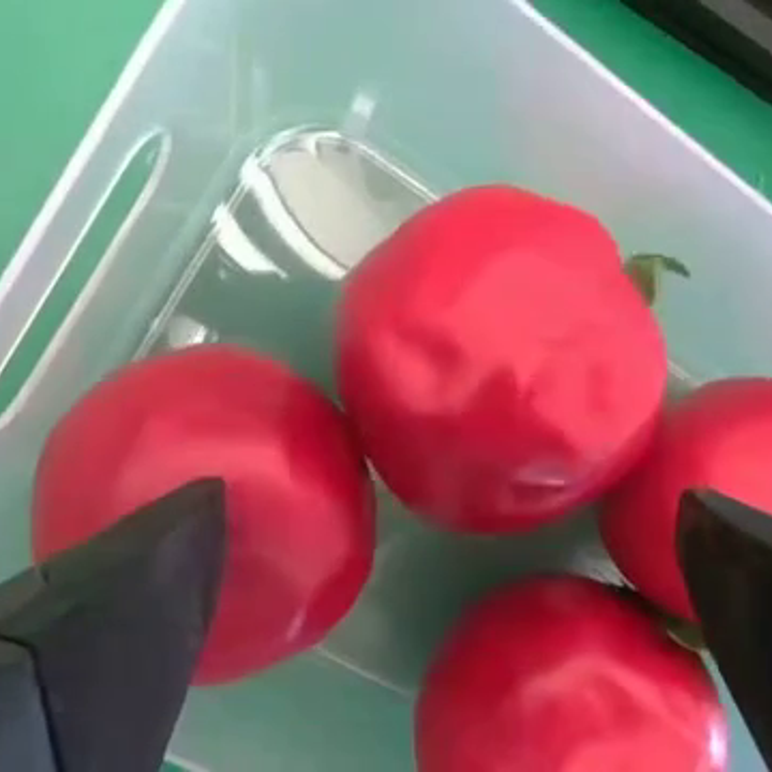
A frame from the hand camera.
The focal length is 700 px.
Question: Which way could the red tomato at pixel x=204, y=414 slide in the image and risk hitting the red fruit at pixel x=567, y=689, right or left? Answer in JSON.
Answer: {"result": "right"}

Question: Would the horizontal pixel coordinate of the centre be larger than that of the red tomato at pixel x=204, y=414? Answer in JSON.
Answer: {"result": "yes"}

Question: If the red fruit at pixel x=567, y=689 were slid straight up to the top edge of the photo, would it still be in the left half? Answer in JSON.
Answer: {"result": "no"}

